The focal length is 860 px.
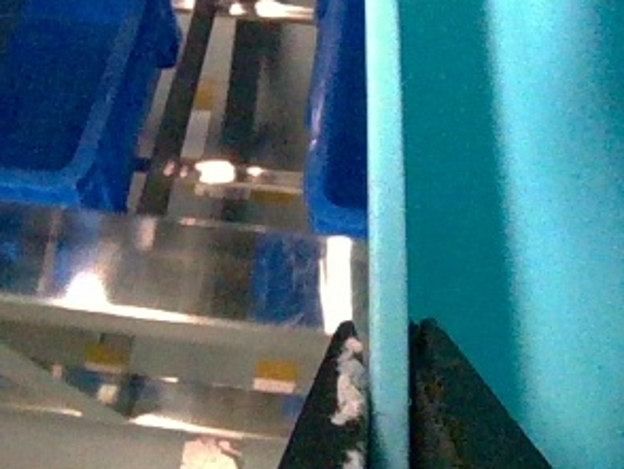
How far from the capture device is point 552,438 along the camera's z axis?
0.176 meters

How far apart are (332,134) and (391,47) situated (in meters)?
0.518

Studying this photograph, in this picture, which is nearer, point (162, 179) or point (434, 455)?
point (434, 455)

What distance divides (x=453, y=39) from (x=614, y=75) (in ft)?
0.129

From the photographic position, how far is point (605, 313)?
0.611 ft

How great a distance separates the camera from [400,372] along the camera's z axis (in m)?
0.085

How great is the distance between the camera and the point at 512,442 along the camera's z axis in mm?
80

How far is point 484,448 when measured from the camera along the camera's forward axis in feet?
0.258

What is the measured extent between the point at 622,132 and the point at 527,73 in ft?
0.085

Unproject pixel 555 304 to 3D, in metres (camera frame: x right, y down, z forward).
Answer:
(0.052, 0.015, 0.186)

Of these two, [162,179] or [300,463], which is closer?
[300,463]

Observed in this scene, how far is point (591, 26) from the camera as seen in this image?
0.206m

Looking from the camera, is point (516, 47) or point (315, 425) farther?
point (516, 47)

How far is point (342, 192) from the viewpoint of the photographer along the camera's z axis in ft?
1.928

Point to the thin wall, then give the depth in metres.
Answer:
[383,54], 0.097 metres

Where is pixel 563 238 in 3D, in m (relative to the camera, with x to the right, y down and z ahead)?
(0.055, 0.001, 0.191)

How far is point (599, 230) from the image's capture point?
19.2 cm

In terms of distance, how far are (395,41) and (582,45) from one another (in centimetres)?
12.3
